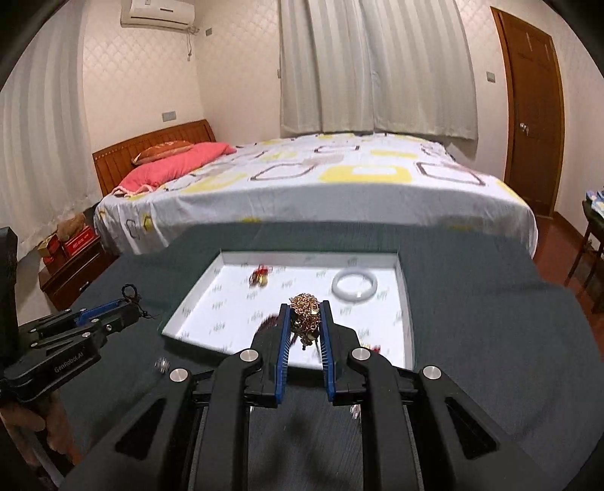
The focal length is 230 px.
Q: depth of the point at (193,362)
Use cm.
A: Depth: 25.8 cm.
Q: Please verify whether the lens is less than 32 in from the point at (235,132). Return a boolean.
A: False
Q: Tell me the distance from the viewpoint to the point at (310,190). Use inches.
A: Around 23.1 in.
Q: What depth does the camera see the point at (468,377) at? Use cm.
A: 18.6 cm.
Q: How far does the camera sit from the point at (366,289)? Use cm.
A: Its depth is about 33.7 cm.
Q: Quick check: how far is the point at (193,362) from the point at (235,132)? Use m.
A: Estimated: 2.251 m.
